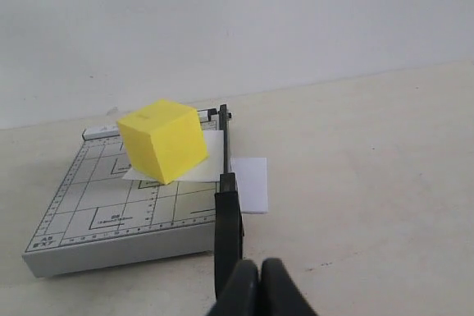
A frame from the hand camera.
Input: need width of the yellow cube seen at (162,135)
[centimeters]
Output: 8.2 cm
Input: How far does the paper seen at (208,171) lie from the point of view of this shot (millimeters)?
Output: 422 mm
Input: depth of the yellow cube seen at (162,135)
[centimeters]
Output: 39.1 cm
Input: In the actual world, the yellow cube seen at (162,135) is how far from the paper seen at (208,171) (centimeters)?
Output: 6.1 cm
